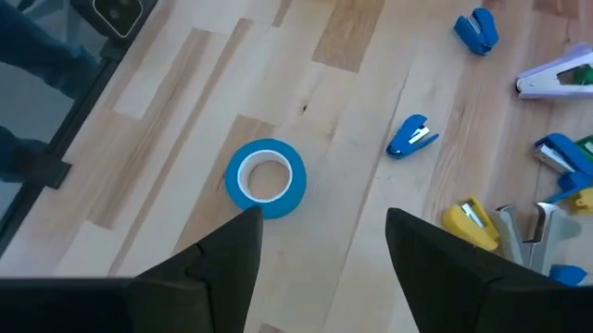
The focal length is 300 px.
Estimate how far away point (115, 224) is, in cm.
25.7
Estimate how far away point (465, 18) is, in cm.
26.8
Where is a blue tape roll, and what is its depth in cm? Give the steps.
Position in the image: (264, 151)
Edge pixels: (229, 161), (304, 192)
Size in the image = √((304 - 229)² + (192 - 161)²) = 81 px
Real size ≈ 6.4 cm
Depth = focal length × real size / size in the image = 300 × 6.4 / 81 = 23.7 cm
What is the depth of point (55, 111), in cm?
29.8
